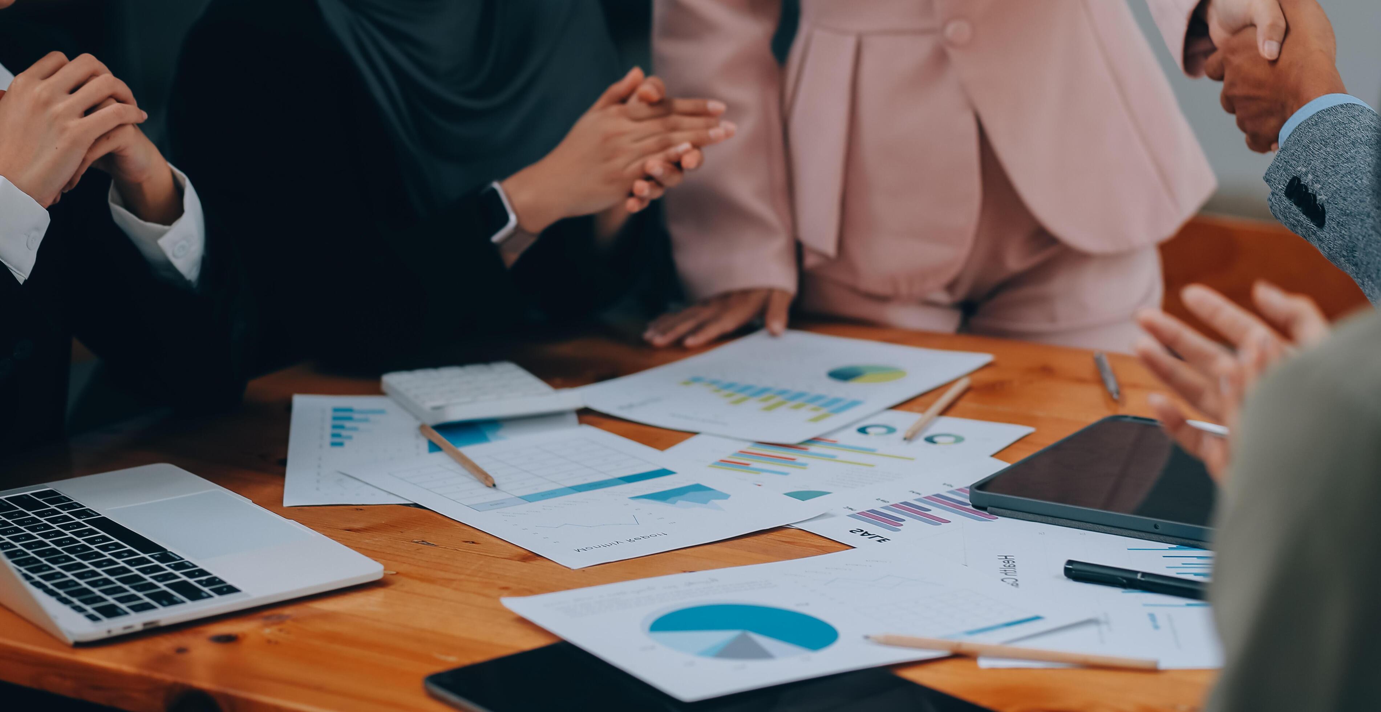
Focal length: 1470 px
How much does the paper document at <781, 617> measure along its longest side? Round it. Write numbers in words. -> Twelve inches.
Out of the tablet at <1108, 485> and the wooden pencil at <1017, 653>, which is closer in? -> The wooden pencil.
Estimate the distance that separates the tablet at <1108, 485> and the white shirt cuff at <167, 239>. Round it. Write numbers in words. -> Twenty-seven inches.
